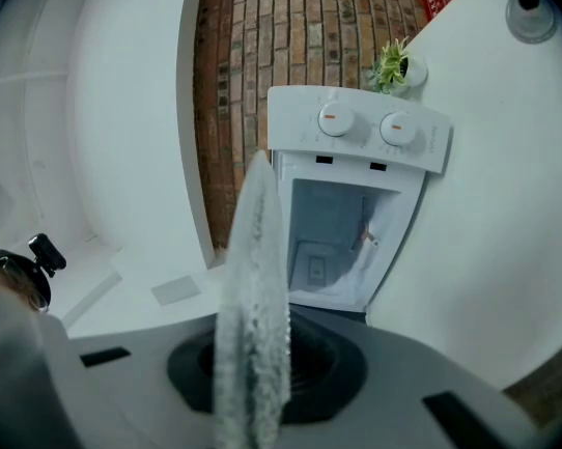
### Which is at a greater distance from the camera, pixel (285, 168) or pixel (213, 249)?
pixel (213, 249)

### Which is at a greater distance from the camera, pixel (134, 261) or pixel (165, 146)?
pixel (134, 261)

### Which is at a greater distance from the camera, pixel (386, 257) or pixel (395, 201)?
pixel (386, 257)

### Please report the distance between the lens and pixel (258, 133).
21.4in

